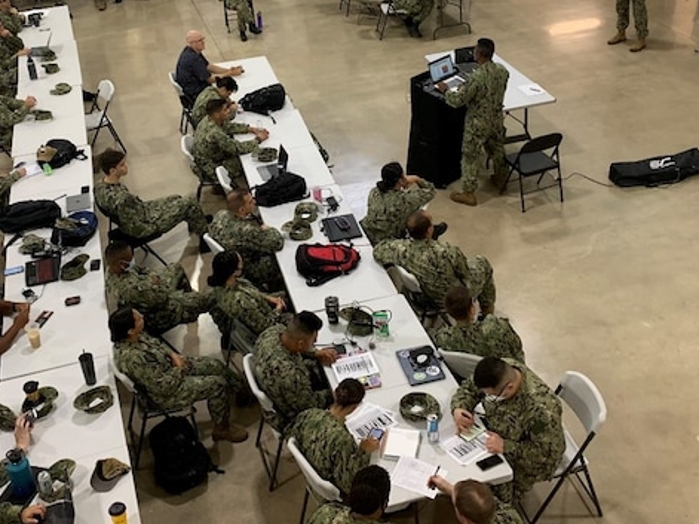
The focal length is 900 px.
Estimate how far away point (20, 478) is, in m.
4.840
